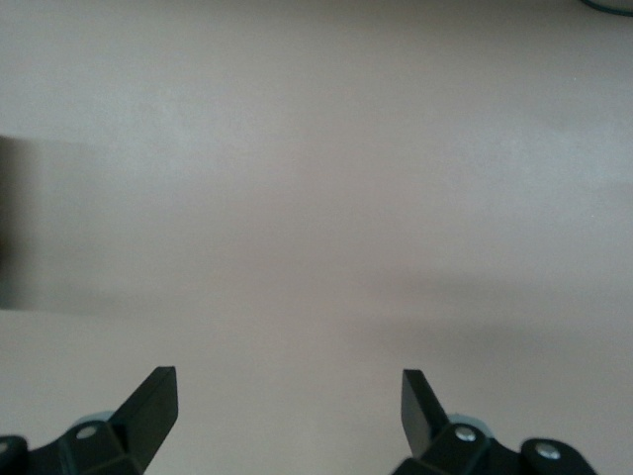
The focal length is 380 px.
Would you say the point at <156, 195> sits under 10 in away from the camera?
no
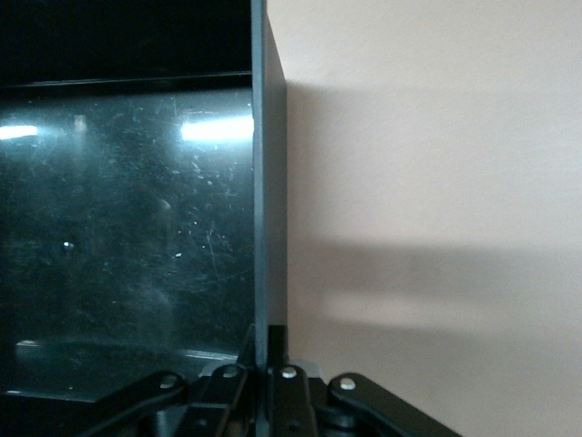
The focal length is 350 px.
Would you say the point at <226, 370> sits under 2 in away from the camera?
no
